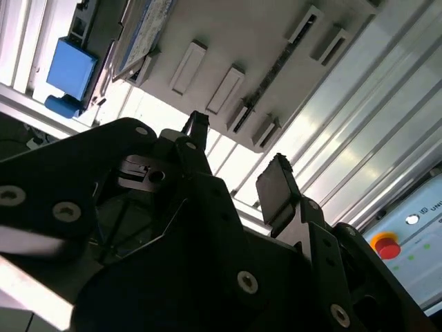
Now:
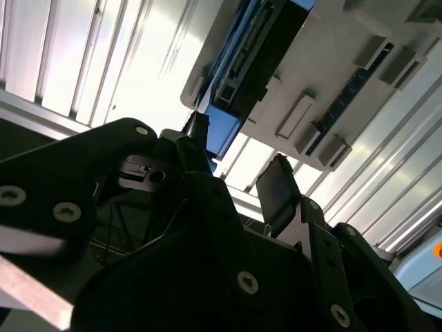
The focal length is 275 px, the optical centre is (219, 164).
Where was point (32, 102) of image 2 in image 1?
out of view
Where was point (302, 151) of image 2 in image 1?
[230, 128]
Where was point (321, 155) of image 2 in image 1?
[254, 136]
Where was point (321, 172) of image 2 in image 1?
[259, 154]
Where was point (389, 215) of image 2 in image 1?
[329, 205]
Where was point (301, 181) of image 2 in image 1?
[237, 163]
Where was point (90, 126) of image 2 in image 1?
[13, 89]
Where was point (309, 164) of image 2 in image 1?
[243, 144]
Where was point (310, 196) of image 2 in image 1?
[247, 179]
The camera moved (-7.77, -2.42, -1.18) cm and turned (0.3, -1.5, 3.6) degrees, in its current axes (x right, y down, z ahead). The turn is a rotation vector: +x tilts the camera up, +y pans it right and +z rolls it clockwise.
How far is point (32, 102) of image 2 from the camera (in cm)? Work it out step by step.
In image 1: out of view, so can't triangulate
Estimated depth ~ 31.1 cm
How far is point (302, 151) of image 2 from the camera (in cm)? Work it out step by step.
In image 1: (230, 128)
Lens distortion: small
Without the rotation = (230, 128) rotated by (-0.3, 1.5, -3.6) degrees = (235, 129)
Shift in x = 235 - 302 = -67 px
Pixels from centre = 235 - 219 = 16 px
Depth = (focal length * move right - pixels from centre * move ahead) / shift = (275 * (-7.77) - 16 * (-1.18)) / (-67) = (-2136.75 - (-18.88)) / (-67) = -2117.87 / (-67) = 31.6 cm
